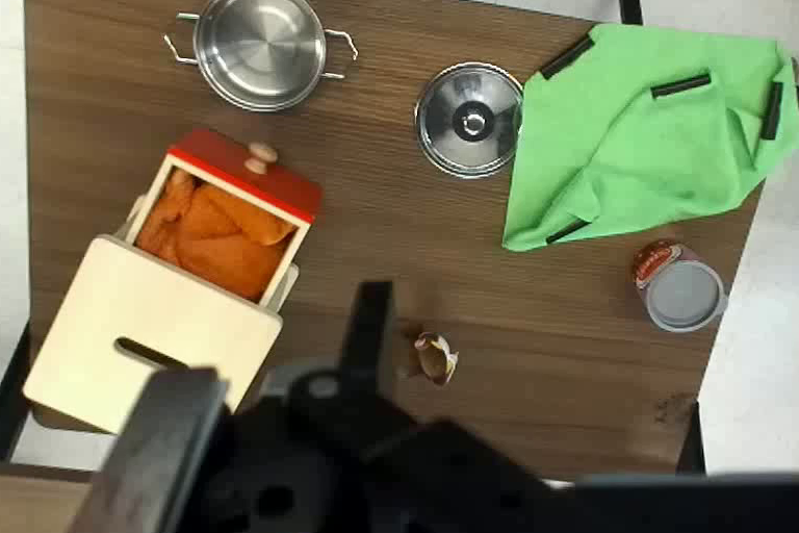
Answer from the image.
Input: For the shortest reach from an image edge to the bright green cloth @ (x=635, y=162), should the arm enter from the right or left edge?
Output: right
Input: If the photo were rotated a quarter turn counterclockwise, would the bright green cloth @ (x=635, y=162) end up nearer the bottom or top?
Output: top
